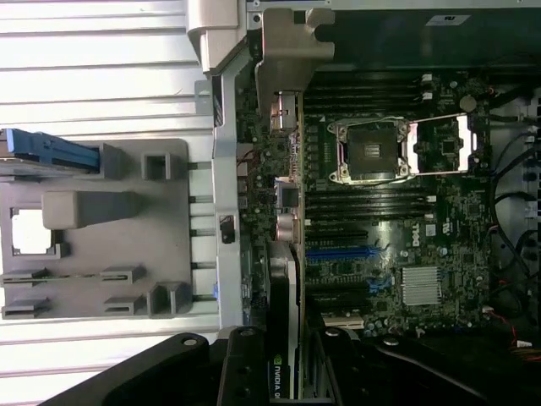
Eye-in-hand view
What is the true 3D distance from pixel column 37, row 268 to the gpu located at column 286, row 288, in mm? 381
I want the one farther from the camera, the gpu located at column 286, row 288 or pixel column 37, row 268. pixel column 37, row 268
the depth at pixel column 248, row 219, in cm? 38
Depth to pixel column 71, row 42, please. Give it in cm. 39
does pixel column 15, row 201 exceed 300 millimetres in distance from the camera Yes.
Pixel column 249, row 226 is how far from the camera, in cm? 38
